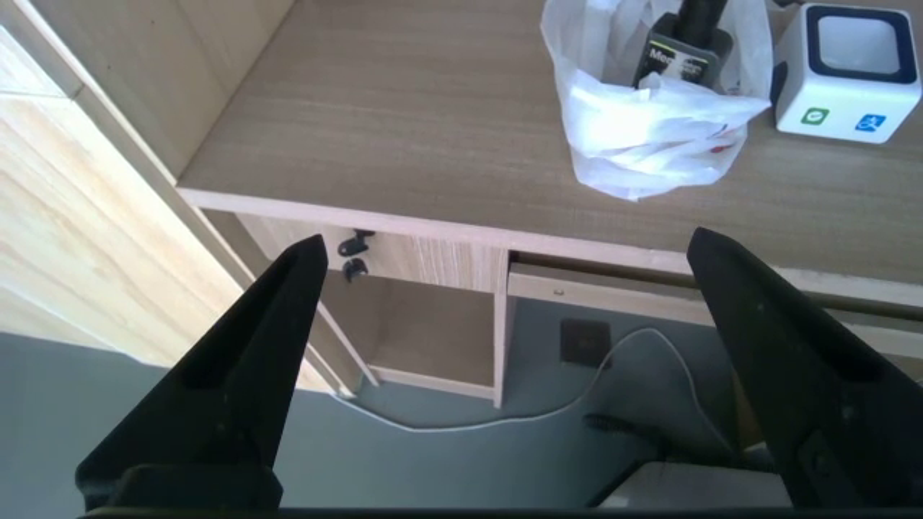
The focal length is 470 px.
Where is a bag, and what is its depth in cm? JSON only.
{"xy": [658, 134], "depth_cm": 35.3}
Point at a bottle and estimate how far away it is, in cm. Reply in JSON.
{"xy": [687, 48], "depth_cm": 34.7}
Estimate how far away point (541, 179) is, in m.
0.41
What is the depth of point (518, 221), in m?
0.39
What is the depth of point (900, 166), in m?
0.42
